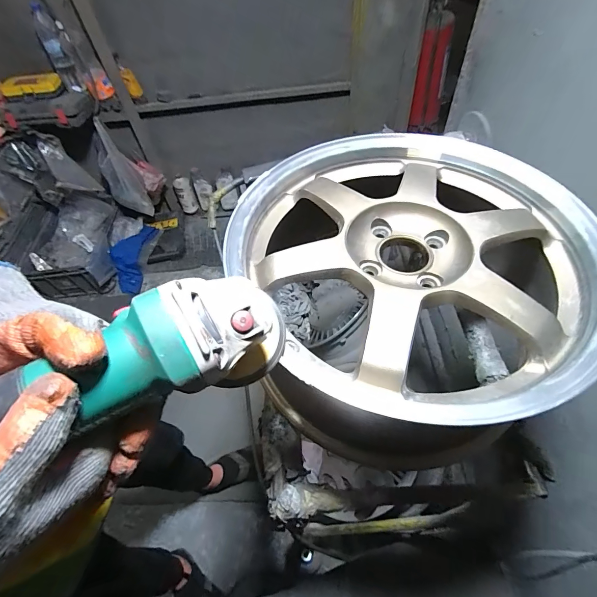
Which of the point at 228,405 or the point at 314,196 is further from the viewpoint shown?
the point at 228,405

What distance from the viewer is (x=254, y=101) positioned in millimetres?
1423

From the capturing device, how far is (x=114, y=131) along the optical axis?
1.409 m

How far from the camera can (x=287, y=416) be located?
47.0cm

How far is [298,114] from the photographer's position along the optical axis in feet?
4.743

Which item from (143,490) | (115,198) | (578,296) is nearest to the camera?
(578,296)

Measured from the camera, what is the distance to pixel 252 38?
4.364ft

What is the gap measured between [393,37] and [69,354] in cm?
153.3

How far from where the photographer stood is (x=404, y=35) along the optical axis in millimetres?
1232

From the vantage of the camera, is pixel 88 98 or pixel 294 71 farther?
pixel 294 71

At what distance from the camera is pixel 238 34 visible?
51.97 inches

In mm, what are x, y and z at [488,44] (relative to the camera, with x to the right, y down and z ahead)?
(452, -604, 809)

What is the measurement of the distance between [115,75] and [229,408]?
4.188ft

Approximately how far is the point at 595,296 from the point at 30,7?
166.4 centimetres

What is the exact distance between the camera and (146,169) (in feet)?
4.811

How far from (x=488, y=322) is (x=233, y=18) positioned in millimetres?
1415

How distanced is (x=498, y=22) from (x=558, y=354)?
0.842 meters

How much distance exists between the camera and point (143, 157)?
1497mm

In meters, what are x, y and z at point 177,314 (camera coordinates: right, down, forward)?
(-0.077, 0.010, 0.215)

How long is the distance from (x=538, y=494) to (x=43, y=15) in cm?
174.9

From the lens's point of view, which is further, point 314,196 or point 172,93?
point 172,93

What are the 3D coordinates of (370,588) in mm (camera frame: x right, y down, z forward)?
(127, 515, 605)

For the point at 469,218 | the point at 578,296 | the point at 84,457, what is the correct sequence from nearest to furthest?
the point at 84,457
the point at 578,296
the point at 469,218
